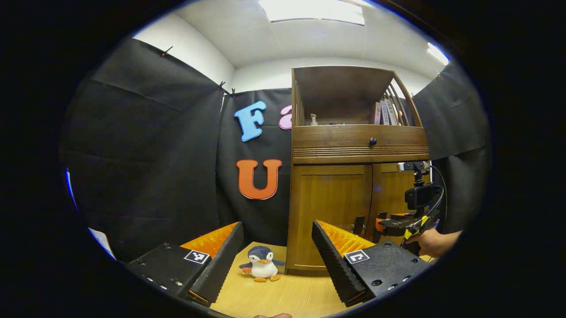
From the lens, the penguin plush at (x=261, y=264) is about 407 millimetres away.
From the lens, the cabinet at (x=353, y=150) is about 447 millimetres away.
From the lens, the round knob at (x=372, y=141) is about 422 millimetres away.
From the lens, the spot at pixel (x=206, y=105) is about 854 millimetres away.
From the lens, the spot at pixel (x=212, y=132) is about 900 millimetres away.
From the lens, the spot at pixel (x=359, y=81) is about 654 millimetres away.
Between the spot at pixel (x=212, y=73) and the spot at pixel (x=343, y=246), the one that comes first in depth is the spot at pixel (x=343, y=246).
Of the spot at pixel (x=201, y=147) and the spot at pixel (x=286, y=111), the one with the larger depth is the spot at pixel (x=286, y=111).
